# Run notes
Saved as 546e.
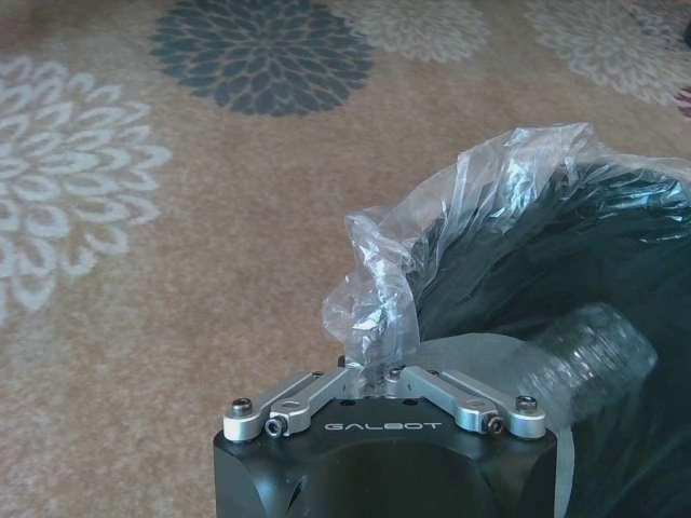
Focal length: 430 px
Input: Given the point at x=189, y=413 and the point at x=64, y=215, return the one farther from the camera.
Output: The point at x=64, y=215.
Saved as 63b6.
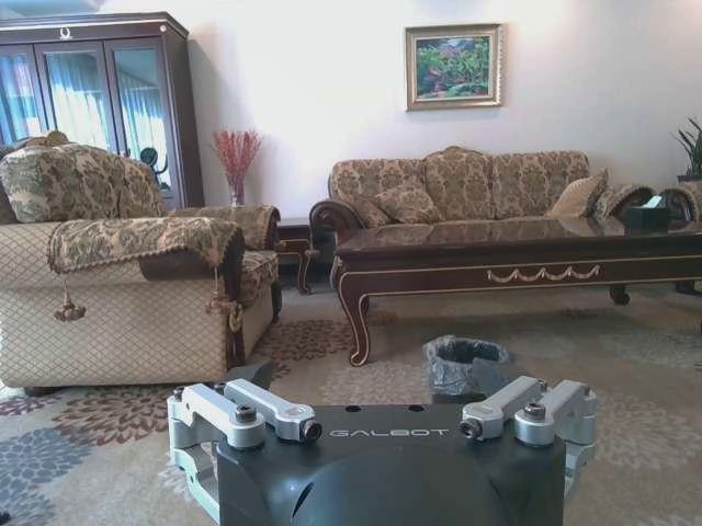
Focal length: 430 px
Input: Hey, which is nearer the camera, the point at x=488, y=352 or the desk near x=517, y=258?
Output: The point at x=488, y=352.
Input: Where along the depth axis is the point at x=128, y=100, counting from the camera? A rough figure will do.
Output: 130 in.
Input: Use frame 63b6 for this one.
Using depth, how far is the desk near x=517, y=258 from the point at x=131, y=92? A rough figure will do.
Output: 122 in.
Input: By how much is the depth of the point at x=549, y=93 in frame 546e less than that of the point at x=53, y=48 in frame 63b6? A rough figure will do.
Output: 93 in.
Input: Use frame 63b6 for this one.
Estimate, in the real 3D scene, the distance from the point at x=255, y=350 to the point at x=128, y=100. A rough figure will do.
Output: 96 in.
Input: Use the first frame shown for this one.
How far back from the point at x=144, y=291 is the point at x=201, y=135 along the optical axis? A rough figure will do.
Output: 5 in.
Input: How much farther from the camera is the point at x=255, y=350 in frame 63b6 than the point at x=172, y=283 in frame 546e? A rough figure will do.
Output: 63 in.
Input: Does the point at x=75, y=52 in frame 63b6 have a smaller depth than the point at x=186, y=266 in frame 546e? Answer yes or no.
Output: No.
